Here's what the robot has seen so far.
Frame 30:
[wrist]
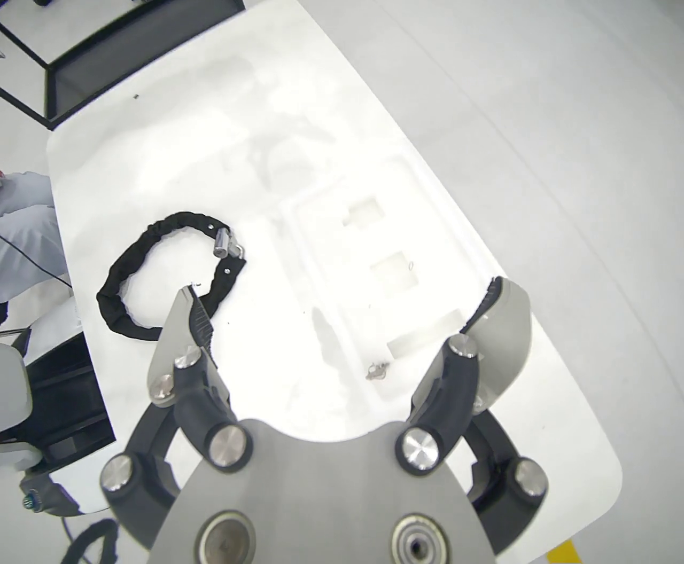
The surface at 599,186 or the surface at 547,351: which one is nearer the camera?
The surface at 547,351.
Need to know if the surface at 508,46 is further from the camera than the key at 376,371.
Yes.
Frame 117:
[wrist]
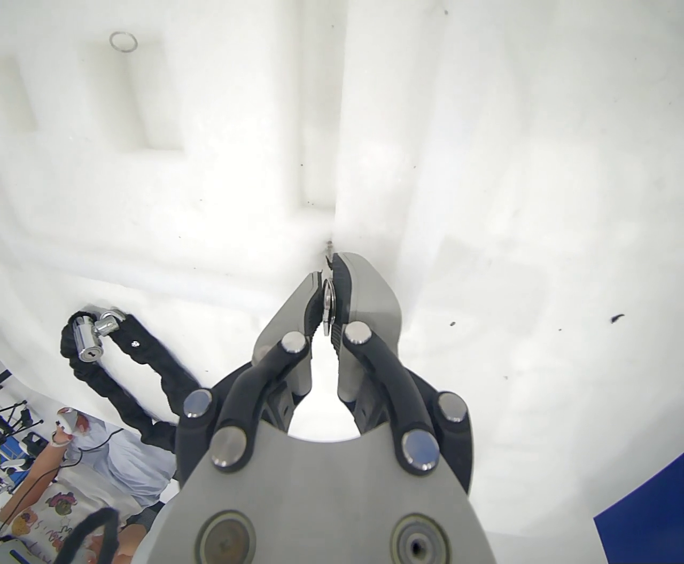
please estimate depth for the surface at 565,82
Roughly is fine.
96 mm.
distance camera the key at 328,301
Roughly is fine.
116 mm.
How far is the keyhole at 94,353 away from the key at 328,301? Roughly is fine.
263 mm.
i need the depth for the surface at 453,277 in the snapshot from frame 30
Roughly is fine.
317 mm.
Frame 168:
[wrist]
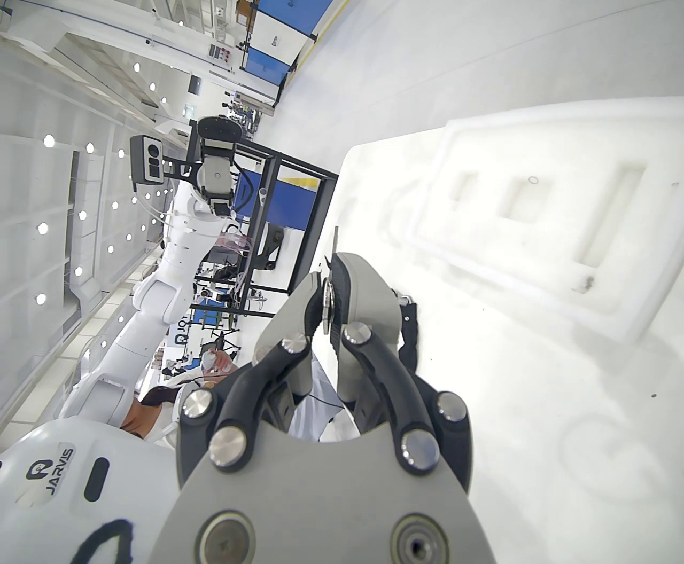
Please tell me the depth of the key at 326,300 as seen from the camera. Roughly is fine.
116 mm.
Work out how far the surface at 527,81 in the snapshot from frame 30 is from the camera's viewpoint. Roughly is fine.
1050 mm.
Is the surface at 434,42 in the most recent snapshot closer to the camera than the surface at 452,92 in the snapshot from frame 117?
No.
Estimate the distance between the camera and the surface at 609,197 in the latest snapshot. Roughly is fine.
215 mm.
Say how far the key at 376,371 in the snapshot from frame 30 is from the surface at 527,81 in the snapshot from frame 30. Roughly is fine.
1477 mm.
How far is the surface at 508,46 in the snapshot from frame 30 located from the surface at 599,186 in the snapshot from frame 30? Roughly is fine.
778 mm.
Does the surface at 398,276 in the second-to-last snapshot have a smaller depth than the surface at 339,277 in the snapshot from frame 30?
Yes.
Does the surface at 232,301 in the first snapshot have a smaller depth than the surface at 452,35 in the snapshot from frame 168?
Yes.
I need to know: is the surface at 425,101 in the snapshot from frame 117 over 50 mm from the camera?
Yes.
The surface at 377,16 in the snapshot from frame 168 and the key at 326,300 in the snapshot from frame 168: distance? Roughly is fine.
3114 mm.
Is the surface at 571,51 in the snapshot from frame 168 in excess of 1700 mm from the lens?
No.
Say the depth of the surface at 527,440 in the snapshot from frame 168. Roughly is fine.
263 mm.
